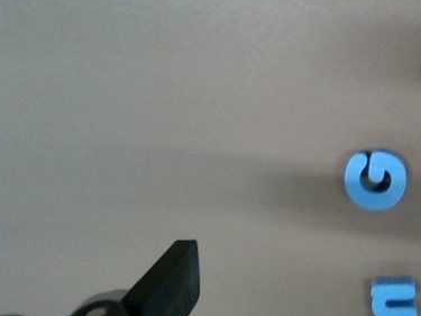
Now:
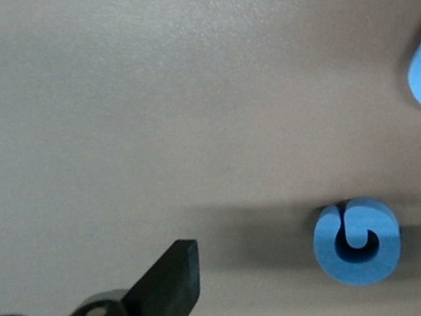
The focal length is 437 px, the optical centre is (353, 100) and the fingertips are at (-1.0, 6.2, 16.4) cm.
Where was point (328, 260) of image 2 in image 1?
[352, 187]
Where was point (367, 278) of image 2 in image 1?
[377, 204]
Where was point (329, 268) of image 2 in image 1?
[352, 192]
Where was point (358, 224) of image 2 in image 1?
[379, 165]
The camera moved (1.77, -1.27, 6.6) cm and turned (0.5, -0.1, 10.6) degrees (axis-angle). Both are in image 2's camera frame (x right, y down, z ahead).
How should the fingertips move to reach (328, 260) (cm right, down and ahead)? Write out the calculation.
In image 1: (352, 187)
Lens distortion: small
With the camera's turn undone = (352, 187) rotated by (-0.5, 0.1, -10.6) degrees = (369, 190)
Shift in y = 190 - 260 = -70 px
Pixels from centre = 190 - 100 = 90 px
Depth = (focal length × move down - pixels from centre × move ahead) / shift = (437 × (-1.27) - 90 × 6.6) / (-70) = (-554.99 - 594) / (-70) = -1148.99 / (-70) = 16.4 cm
Right of the camera = (x - centre x) × depth / focal length = (328 - 353) × 16.4 / 437 = -0.9 cm
Down from the camera = (y - centre y) × depth / focal length = (260 - 100) × 16.4 / 437 = 6.0 cm
Offset = (right, down, depth) - fingertips = (-0.9, 6.0, 16.4) - (-1.0, 6.2, 16.4) = (0.1, -0.2, 0.0) cm
Between the fingers? yes
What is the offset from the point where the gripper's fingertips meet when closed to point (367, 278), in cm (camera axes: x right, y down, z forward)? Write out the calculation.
In image 1: (377, 204)
Lens distortion: small
With the camera's turn undone = (377, 204) rotated by (-0.5, 0.1, -10.6) degrees = (397, 202)
Shift in y = 202 - 278 = -76 px
Pixels from centre = 202 - 100 = 102 px
Depth = (focal length × move down - pixels from centre × move ahead) / shift = (437 × (-1.27) - 102 × 6.6) / (-76) = (-554.99 - 673.2) / (-76) = -1228.19 / (-76) = 16.2 cm
Right of the camera = (x - centre x) × depth / focal length = (367 - 353) × 16.2 / 437 = 0.5 cm
Down from the camera = (y - centre y) × depth / focal length = (278 - 100) × 16.2 / 437 = 6.6 cm
Offset = (right, down, depth) - fingertips = (0.5, 6.6, 16.2) - (-1.0, 6.2, 16.4) = (1.5, 0.4, -0.2) cm
Between the fingers? yes
